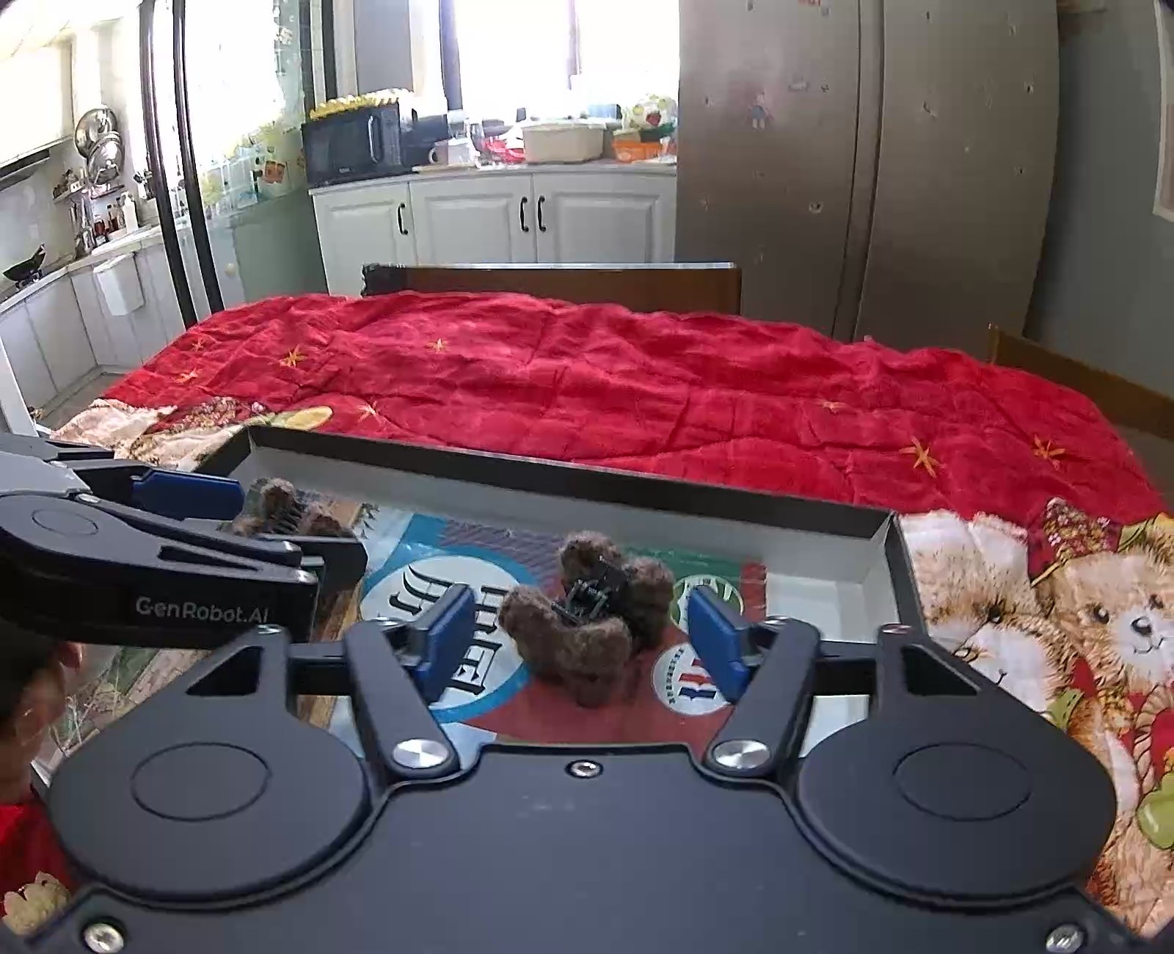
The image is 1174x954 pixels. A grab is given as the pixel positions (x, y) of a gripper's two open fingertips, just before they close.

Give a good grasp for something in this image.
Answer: [[468, 633], [704, 623]]

